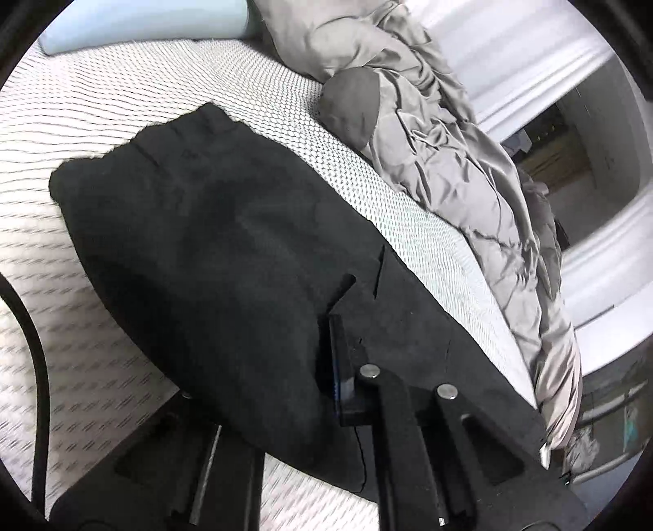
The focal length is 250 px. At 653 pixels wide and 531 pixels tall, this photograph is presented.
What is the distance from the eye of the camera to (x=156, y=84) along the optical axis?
16.9 cm

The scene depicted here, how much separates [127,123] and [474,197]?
0.60 metres

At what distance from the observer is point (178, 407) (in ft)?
0.21

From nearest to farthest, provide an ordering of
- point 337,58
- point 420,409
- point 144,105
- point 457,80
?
point 420,409, point 144,105, point 337,58, point 457,80

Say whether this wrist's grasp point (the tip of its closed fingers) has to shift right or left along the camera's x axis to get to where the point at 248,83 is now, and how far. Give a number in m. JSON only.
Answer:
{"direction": "left", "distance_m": 0.094}

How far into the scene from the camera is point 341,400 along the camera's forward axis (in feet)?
0.23

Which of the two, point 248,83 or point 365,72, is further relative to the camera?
point 365,72

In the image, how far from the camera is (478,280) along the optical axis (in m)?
0.48

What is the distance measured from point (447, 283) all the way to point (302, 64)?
464mm

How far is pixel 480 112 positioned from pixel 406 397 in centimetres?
170.9

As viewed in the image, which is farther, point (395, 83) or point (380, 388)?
point (395, 83)

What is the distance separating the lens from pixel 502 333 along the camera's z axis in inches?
18.64

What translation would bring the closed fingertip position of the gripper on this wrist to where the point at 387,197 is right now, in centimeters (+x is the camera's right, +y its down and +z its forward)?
(10.5, -13.1, 23.0)

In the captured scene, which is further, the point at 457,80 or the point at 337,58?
the point at 457,80

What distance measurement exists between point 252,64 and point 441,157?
0.40m

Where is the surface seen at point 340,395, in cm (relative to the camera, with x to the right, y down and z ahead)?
(0.8, 4.2, 7.3)

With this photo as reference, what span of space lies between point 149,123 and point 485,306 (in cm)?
62.1

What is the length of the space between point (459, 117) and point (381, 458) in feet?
2.48

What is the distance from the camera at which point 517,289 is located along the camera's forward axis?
1.682 ft

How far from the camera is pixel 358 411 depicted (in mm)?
68

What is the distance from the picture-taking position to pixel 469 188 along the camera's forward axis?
1.502 feet

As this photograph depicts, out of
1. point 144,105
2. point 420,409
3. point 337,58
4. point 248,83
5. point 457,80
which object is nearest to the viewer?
point 420,409

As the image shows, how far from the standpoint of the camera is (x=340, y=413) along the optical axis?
6.8cm

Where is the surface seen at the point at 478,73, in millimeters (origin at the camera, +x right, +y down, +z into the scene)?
(957, -1121, 944)

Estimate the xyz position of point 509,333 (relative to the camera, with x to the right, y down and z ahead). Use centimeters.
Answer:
(52.5, 19.3, 52.0)

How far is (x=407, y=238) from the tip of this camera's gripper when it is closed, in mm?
260

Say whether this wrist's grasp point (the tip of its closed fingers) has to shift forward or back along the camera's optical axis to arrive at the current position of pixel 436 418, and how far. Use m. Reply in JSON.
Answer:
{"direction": "back", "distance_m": 0.070}
